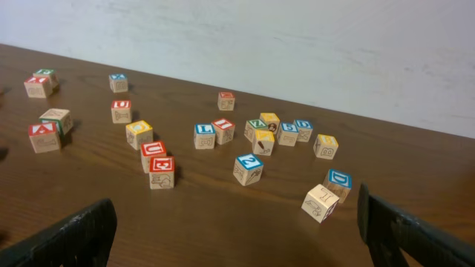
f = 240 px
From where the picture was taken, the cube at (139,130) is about 36.0 centimetres away.
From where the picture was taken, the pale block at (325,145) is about 41.3 centimetres away.
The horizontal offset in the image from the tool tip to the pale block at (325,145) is 15.3 centimetres right.
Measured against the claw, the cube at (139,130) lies left.
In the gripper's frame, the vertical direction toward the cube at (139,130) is down.
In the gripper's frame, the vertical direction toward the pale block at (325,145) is down.
